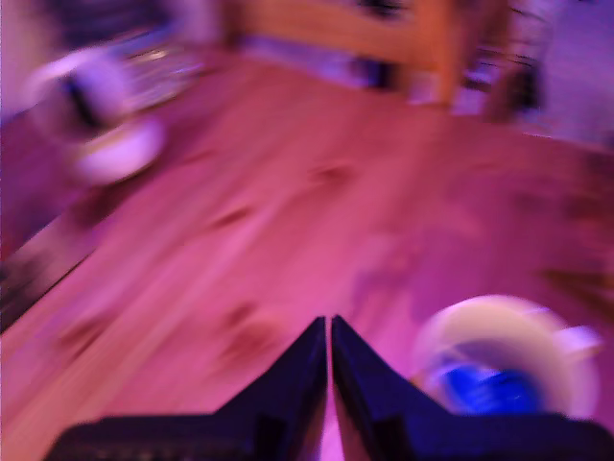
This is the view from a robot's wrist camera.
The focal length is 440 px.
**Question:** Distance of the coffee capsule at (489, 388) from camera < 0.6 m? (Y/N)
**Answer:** Y

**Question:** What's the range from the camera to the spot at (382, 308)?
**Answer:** ~0.341 m

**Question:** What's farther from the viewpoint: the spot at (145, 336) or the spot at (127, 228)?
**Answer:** the spot at (127, 228)

